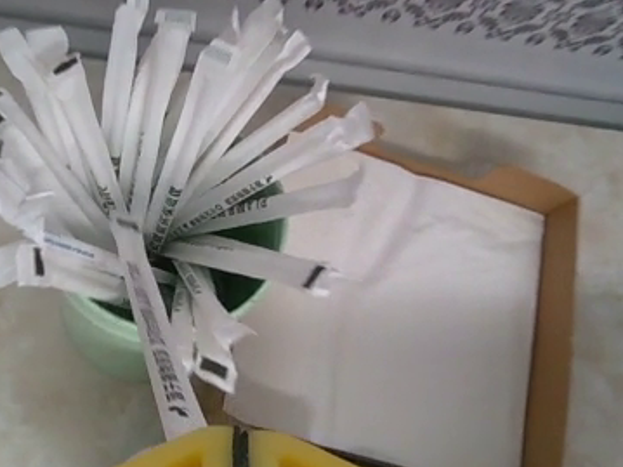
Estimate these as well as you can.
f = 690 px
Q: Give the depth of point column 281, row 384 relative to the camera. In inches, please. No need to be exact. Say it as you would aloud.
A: sixteen inches
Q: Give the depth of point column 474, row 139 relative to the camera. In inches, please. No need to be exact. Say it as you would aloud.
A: twenty-two inches
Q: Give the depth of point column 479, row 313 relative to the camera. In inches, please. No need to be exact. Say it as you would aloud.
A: nineteen inches
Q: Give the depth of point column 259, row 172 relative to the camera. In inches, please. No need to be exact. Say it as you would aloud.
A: twelve inches
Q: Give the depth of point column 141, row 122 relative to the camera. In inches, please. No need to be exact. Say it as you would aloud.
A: eleven inches
